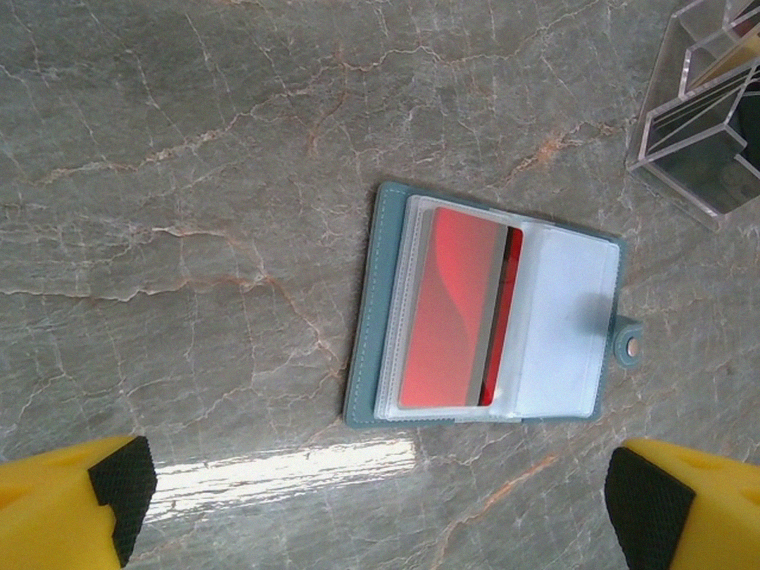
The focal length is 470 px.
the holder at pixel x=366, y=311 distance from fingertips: 4.0 inches.
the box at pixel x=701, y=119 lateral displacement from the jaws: 6.3 inches right.
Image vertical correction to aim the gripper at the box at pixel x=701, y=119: Up.
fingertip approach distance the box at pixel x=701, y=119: 7.1 inches.
